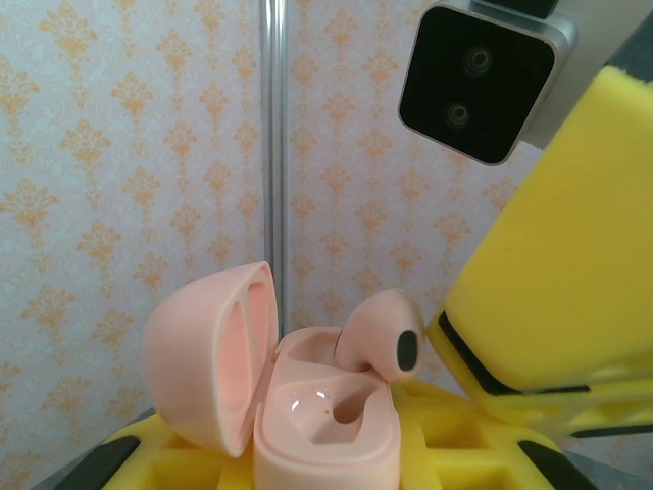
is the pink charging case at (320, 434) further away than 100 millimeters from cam No
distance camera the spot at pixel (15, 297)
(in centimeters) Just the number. 44
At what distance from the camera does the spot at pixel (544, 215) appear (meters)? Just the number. 0.05
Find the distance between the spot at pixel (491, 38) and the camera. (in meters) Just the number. 0.11
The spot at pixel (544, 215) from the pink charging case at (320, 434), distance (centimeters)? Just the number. 4
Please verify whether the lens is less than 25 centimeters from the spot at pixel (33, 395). No
